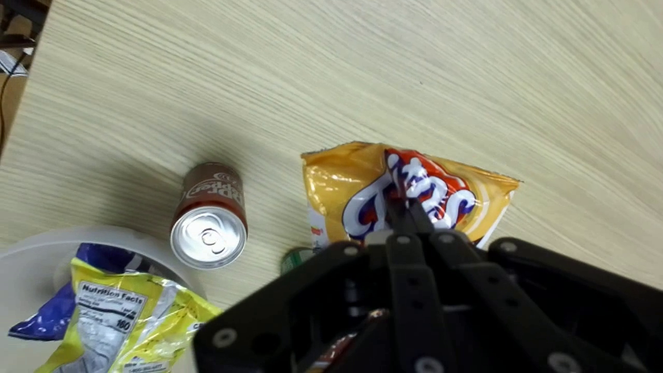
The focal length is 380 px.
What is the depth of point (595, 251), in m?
0.571
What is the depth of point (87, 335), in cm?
28.5
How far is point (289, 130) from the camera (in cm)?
37.9
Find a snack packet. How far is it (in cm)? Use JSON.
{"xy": [139, 316], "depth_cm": 29.3}
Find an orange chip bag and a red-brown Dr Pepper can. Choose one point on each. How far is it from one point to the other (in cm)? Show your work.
Orange chip bag: at (360, 172), depth ≈ 17.2 cm
Red-brown Dr Pepper can: at (208, 229), depth ≈ 28.6 cm
Difference across the image ≈ 11.3 cm
Depth difference = 28.6 - 17.2 = 11.4 cm
Straight-line distance = √(difference across the image² + depth difference²) = √(11.3² + 11.4²) = 16.1 cm
